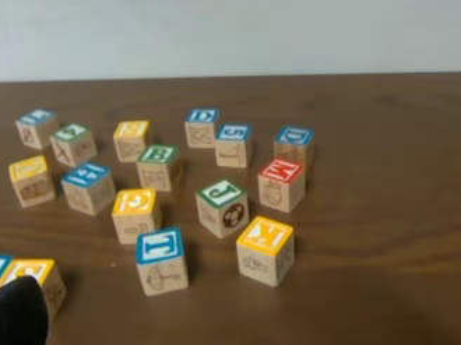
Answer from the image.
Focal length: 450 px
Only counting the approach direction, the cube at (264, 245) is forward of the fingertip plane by 6.9 in.
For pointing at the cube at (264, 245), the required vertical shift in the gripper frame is down.
